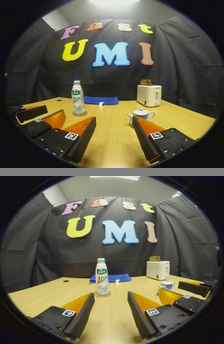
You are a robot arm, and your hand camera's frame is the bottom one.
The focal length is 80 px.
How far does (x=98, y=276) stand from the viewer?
35.6cm

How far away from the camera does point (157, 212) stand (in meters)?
0.761

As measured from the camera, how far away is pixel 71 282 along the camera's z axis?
21.97 inches

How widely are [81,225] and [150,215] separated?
0.910 m

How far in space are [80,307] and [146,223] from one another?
1.007 metres

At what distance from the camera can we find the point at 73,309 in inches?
2.89

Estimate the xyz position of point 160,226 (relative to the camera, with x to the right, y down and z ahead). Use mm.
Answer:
(663, -523, 752)

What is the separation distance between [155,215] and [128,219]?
1.534ft

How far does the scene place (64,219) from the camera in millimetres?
706

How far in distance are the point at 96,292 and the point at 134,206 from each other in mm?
1206

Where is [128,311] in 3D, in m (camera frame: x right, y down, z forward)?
(0.065, 0.217, 0.207)

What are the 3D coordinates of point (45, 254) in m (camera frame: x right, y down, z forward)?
(-0.857, -0.094, 0.679)

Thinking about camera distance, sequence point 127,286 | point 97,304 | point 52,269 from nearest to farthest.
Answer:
point 97,304 < point 127,286 < point 52,269

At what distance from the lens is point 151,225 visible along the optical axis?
2.451 feet

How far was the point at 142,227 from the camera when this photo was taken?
738 mm

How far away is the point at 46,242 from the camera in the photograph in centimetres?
67.7

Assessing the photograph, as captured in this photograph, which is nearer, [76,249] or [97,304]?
[97,304]

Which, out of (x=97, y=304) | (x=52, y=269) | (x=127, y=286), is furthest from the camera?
(x=52, y=269)

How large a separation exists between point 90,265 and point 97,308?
533 mm

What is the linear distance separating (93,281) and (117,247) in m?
0.426

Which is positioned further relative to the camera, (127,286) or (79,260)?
(79,260)

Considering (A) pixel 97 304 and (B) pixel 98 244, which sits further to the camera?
(B) pixel 98 244

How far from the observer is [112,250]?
0.717 meters
